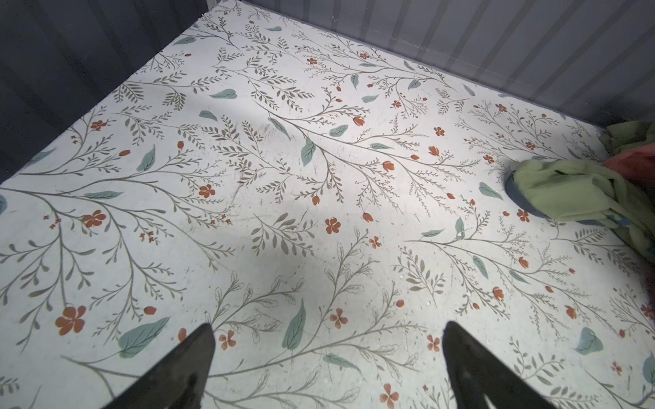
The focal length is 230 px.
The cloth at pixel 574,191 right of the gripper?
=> yes
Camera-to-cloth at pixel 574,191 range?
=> 25.1 centimeters
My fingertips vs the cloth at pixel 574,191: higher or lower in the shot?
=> lower
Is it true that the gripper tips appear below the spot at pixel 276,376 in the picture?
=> no
